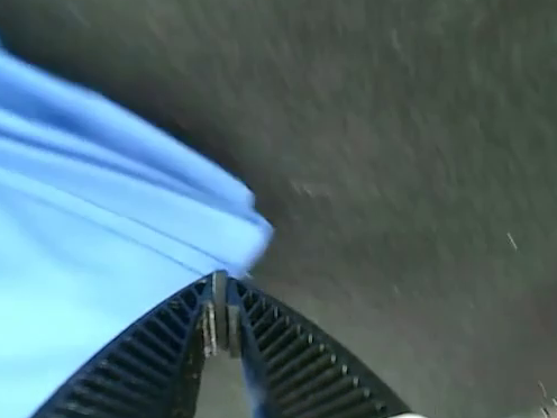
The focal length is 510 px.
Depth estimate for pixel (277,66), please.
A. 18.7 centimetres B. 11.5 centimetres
B. 11.5 centimetres

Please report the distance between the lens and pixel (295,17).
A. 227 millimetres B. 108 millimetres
B. 108 millimetres

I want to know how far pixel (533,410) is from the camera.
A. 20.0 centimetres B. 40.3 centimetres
A. 20.0 centimetres

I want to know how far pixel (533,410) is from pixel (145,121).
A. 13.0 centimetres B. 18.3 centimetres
B. 18.3 centimetres

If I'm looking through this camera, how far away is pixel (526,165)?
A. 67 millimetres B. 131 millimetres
B. 131 millimetres

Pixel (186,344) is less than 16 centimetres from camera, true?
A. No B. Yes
B. Yes

